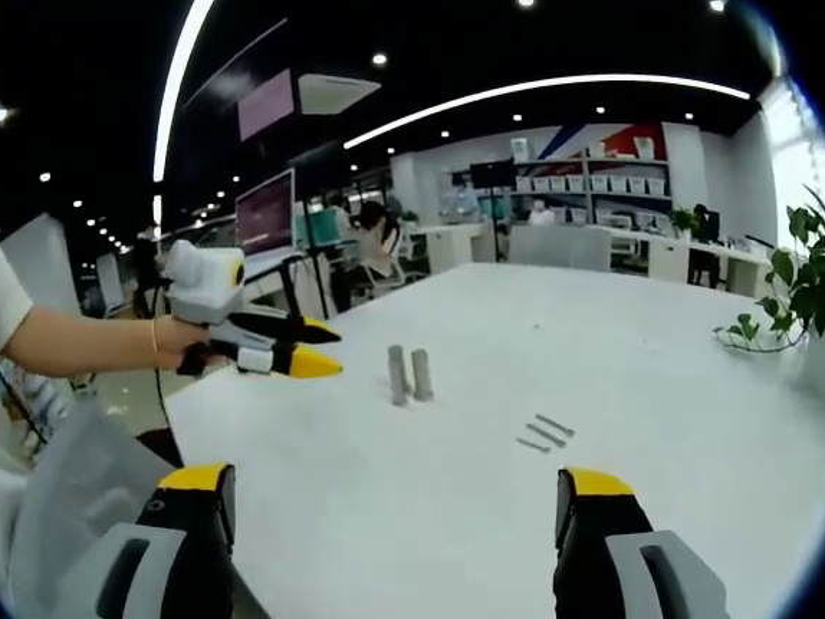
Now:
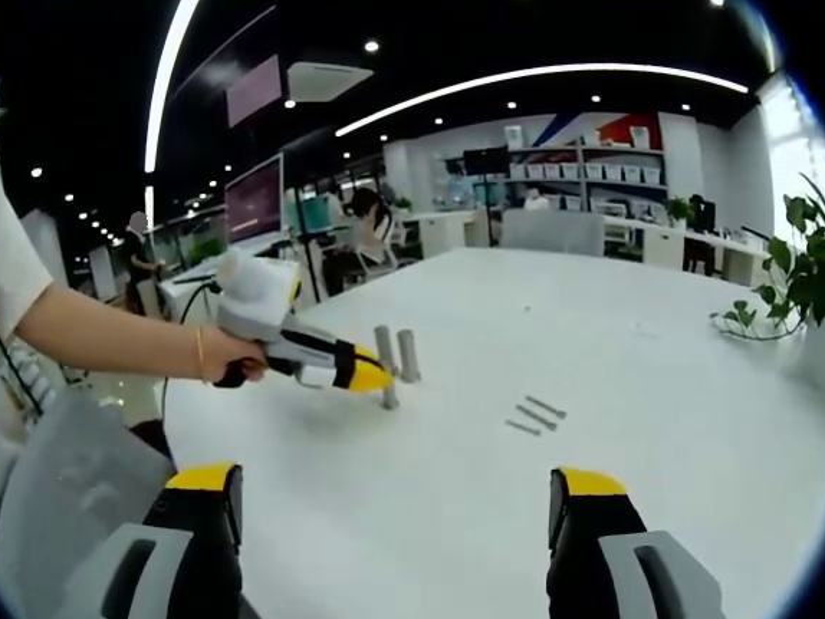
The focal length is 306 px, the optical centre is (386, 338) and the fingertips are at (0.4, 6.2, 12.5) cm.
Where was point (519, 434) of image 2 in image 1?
[529, 452]
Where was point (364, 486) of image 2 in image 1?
[377, 498]
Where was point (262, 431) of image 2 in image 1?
[271, 441]
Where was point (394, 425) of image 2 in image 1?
[407, 442]
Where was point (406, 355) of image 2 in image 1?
[419, 374]
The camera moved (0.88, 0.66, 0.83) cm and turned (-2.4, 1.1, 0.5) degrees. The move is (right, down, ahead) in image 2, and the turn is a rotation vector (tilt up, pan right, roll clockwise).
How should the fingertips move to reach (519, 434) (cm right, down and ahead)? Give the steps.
Match in image 1: (529, 452)
Lens distortion: too large to triangulate
Depth ~ 26.4 cm
Right of the camera ~ 12.8 cm
Down from the camera ~ 9.3 cm
From the fingertips = (right, down, depth) - fingertips = (12.8, 9.3, 26.4) - (0.4, 6.2, 12.5) = (12.4, 3.1, 13.9) cm
Is that point where the fingertips would close? no
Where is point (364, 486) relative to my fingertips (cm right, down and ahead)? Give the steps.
Match in image 1: (377, 498)
Lens distortion: too large to triangulate
Depth ~ 24.3 cm
Right of the camera ~ -1.9 cm
Down from the camera ~ 12.8 cm
From the fingertips = (right, down, depth) - fingertips = (-1.9, 12.8, 24.3) - (0.4, 6.2, 12.5) = (-2.3, 6.6, 11.8) cm
Is that point where the fingertips would close? no
